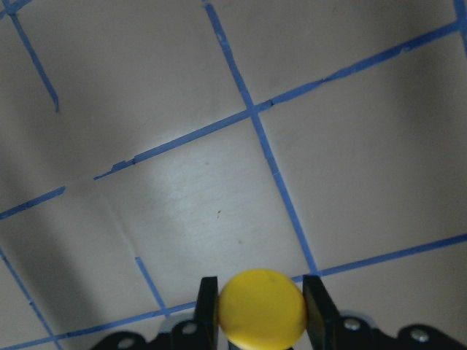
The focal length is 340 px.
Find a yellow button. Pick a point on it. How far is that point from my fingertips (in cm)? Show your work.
Where the fingertips would meet: pixel (260, 297), depth ≈ 16.0 cm
Yellow button: pixel (261, 304), depth ≈ 13.6 cm
Ahead = object depth - fingertip depth = 13.6 - 16.0 = -2.4 cm
Right of the fingertips ≈ -0.1 cm
Down from the fingertips ≈ -0.6 cm
Distance = √(ahead² + right² + down²) = √((-2.4)² + (-0.1)² + (-0.6)²) = 2.5 cm
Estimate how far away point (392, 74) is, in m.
0.37
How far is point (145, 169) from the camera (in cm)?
46.4
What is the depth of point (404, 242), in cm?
42.5
